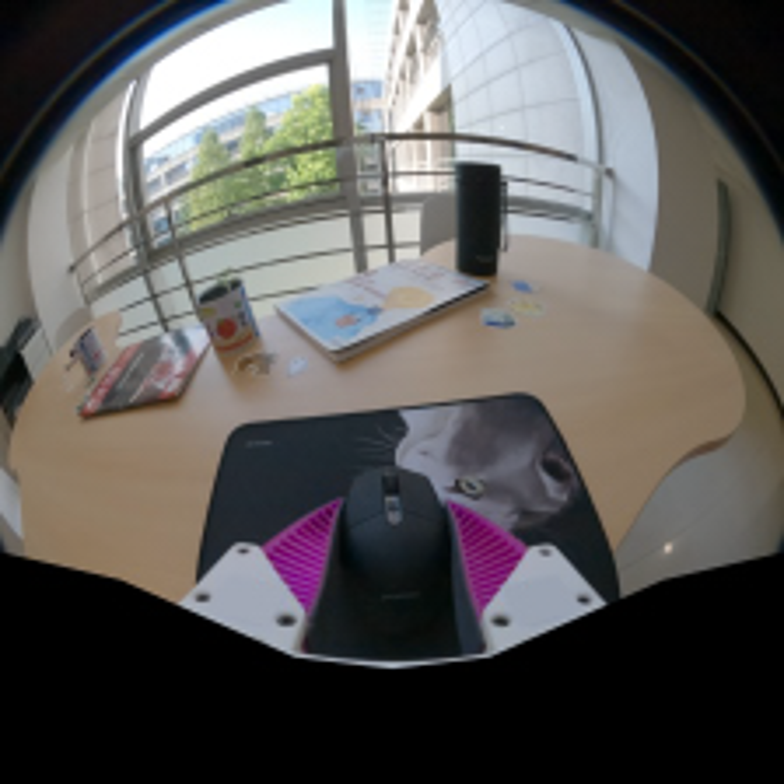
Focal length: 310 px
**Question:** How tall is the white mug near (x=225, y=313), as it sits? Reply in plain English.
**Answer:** The white mug near (x=225, y=313) stands 3.3 inches high.

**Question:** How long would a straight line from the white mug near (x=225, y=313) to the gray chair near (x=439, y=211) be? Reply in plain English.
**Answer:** Taking depth into account, the white mug near (x=225, y=313) and the gray chair near (x=439, y=211) are 40.3 inches apart.

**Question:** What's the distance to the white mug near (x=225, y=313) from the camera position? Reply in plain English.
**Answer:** The distance from the camera to the white mug near (x=225, y=313) comes out to 13.3 inches.

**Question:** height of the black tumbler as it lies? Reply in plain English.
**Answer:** In this pose, the height of the black tumbler is 7.7 inches.

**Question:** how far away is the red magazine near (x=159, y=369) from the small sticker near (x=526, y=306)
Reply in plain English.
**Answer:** Straight-line distance, the small sticker near (x=526, y=306) to the red magazine near (x=159, y=369): 22.3 inches.

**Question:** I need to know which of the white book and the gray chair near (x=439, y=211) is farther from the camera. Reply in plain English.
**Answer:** Comparing the white book with the gray chair near (x=439, y=211), the object at greater depth is the gray chair.

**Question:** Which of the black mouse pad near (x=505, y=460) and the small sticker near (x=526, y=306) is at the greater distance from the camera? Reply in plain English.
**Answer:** Of the black mouse pad near (x=505, y=460) and the small sticker near (x=526, y=306), the one farther from the camera is the small sticker.

